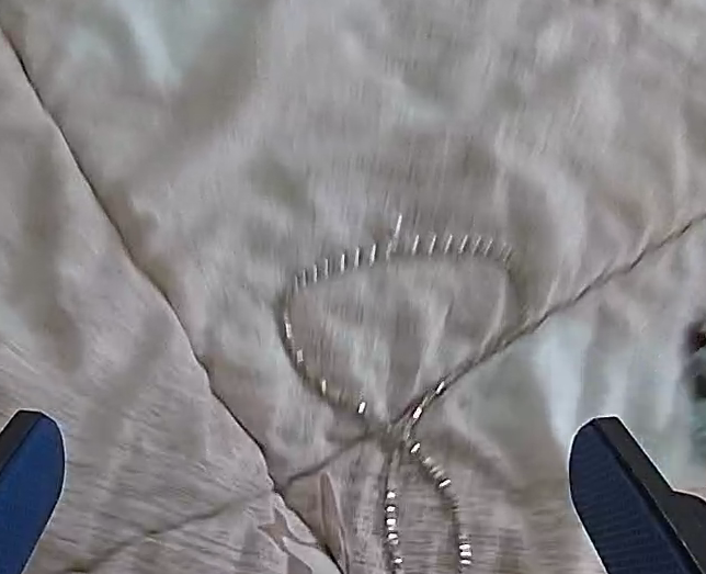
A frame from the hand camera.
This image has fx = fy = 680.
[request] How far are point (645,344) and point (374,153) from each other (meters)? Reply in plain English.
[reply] ~0.129 m
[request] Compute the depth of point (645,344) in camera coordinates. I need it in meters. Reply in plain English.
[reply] 0.231 m or so.
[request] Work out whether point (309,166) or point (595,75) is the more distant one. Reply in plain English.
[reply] Point (595,75) is farther.
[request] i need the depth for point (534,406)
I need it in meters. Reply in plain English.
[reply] Depth: 0.215 m.
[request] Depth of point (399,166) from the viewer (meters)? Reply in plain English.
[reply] Point (399,166) sits about 0.264 m away.
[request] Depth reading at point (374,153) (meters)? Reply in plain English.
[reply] Looks like 0.267 m.
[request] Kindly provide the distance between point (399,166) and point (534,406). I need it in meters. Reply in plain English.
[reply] It comes to 0.108 m.
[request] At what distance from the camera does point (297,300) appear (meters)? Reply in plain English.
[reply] 0.234 m or so.
